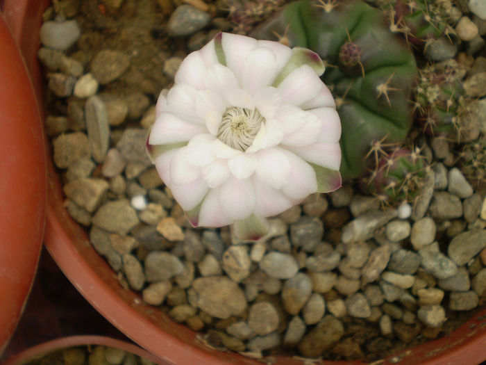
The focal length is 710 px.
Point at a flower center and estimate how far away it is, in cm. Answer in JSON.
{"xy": [239, 127], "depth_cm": 15.7}
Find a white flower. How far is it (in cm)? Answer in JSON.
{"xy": [246, 132], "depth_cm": 15.7}
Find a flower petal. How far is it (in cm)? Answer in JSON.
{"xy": [173, 130], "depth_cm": 15.9}
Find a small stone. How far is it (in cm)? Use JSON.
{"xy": [366, 225], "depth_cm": 20.0}
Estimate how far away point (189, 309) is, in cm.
20.6
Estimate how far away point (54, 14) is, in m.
0.21
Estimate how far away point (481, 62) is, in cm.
20.6
